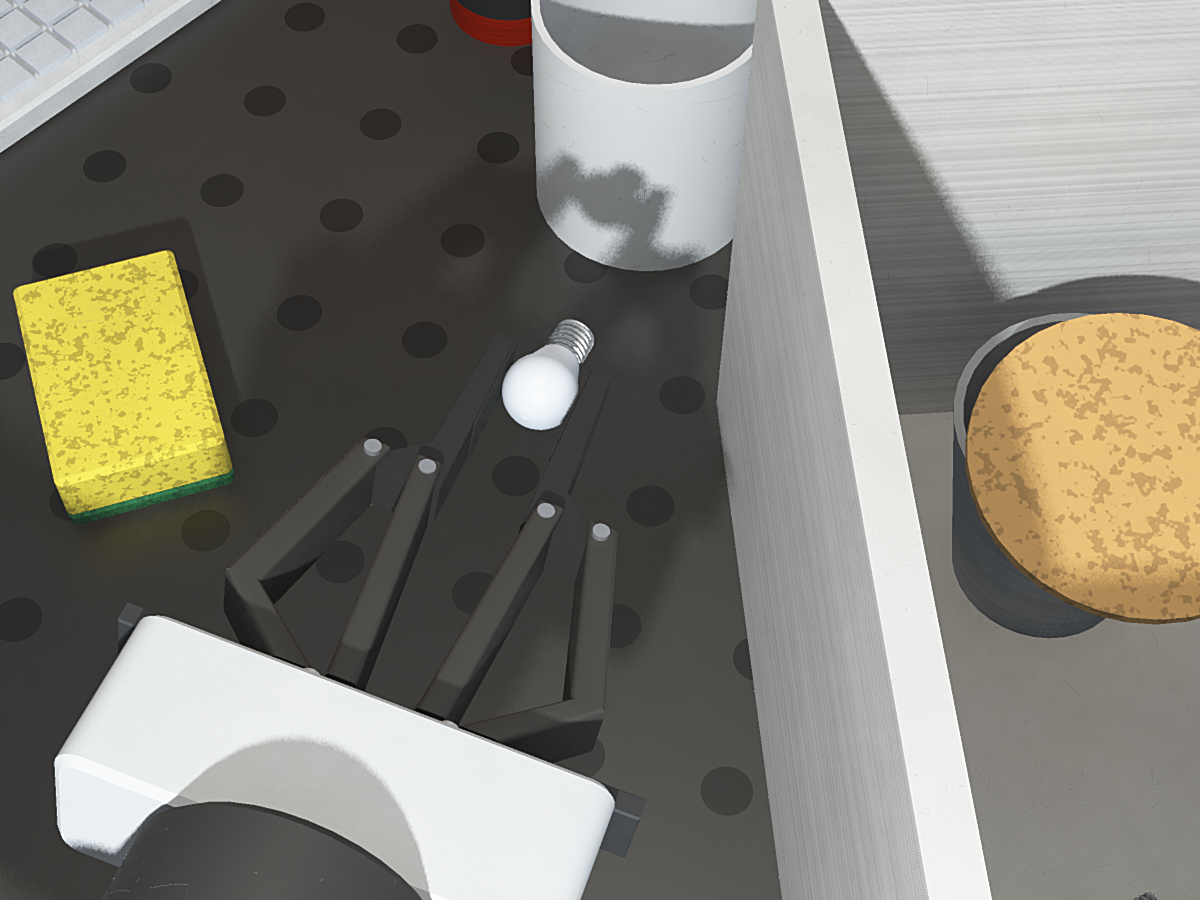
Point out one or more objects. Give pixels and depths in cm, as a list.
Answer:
- bulb (548, 378): 52.9 cm

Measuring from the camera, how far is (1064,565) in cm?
57.7

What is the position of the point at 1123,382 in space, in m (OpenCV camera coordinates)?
(0.162, -0.021, 0.604)

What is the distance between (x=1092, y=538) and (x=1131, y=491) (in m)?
0.020

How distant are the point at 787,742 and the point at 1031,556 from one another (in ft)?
0.298

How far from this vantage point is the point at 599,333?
73.6cm

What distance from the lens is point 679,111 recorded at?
680mm

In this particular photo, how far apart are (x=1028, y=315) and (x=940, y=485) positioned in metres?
0.070

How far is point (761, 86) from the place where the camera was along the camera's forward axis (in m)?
0.554

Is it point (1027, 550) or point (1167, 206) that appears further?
point (1167, 206)

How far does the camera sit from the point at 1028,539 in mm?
581

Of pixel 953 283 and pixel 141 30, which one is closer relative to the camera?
pixel 953 283

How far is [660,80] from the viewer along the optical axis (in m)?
0.783

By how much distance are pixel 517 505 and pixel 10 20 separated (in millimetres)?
307

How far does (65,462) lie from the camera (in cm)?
66.9

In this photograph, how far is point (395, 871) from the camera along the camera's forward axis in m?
0.415

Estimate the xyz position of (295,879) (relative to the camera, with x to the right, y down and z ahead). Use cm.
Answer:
(-6.1, 8.6, 39.2)

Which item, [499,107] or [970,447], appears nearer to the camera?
[970,447]
